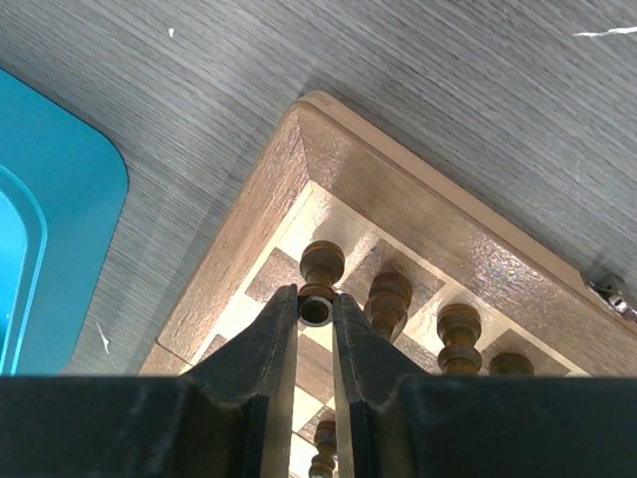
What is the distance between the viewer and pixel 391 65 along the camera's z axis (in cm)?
16.6

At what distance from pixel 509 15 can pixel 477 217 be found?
6.7 centimetres

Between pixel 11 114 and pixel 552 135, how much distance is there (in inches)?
8.41

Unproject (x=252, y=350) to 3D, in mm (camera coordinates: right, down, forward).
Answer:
(-13, 22, 90)

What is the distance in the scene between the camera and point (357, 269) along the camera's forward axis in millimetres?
180

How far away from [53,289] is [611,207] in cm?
23.8

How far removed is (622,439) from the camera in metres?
0.03

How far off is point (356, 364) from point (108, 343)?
0.794 feet

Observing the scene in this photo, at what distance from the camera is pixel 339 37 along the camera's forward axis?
167 mm

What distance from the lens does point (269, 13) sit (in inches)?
6.65

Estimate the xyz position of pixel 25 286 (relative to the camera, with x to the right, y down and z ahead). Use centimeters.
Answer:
(-12.3, 2.0, 19.2)

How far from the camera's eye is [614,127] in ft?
0.51

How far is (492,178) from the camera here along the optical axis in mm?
175

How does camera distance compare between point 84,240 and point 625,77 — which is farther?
point 84,240

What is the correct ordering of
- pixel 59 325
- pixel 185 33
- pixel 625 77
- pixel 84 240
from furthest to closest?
pixel 59 325, pixel 84 240, pixel 185 33, pixel 625 77

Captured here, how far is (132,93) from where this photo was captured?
0.20 metres

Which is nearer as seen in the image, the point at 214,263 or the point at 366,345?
the point at 366,345

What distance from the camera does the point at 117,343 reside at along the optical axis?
0.913 feet

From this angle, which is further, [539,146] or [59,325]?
[59,325]

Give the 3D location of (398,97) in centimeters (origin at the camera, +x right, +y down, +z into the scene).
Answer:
(3.0, -5.3, 17.1)

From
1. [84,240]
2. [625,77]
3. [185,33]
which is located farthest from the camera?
[84,240]

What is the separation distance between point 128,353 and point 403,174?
8.27 inches

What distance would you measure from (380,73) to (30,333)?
0.20m
